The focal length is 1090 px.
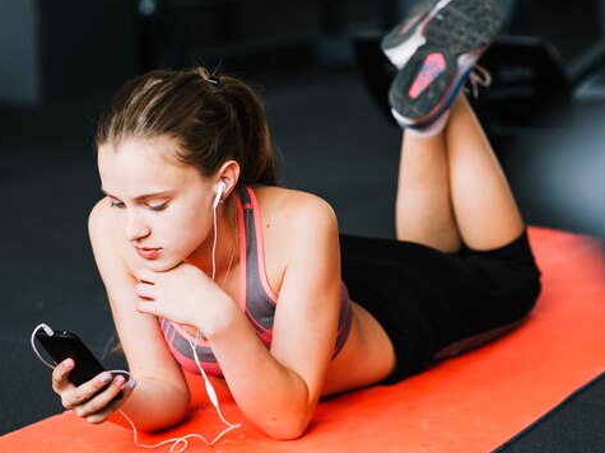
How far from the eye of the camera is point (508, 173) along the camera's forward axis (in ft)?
12.6

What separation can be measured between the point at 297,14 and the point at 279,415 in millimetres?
6068

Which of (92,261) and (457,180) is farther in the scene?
(92,261)

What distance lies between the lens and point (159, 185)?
154 cm

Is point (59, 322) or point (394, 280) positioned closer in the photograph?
point (394, 280)

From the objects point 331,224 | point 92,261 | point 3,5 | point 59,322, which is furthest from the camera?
point 3,5

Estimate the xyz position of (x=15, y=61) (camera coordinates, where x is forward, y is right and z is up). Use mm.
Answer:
(5869, -1534, 883)

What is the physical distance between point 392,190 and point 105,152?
2334 mm

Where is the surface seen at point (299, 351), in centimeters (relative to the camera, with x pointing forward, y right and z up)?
(168, 0, -19)

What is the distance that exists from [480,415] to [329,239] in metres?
0.43

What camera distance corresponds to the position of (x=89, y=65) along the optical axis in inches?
239

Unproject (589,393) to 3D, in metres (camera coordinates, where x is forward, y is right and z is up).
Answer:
(1.98, 0.52, -0.30)

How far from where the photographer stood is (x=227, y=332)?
1.55 m

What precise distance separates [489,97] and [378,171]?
633 mm

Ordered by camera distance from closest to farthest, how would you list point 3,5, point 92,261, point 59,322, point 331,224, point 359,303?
point 331,224, point 359,303, point 59,322, point 92,261, point 3,5

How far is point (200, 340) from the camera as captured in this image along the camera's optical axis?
1751 mm

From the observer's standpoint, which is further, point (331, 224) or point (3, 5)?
point (3, 5)

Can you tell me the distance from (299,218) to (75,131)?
3.65 meters

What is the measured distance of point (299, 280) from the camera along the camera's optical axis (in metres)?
1.66

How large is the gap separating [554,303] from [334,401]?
30.5 inches

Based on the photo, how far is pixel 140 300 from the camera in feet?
5.60

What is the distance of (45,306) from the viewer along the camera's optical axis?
8.65ft

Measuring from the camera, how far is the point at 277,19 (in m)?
7.31
